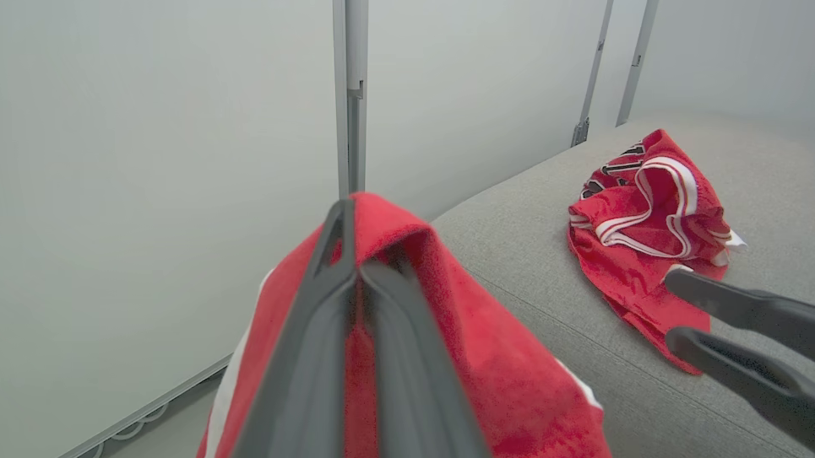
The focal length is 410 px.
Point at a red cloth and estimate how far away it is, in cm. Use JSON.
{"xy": [649, 228], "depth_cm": 45.0}
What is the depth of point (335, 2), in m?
0.64
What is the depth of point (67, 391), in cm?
53.1
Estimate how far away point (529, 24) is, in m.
1.04
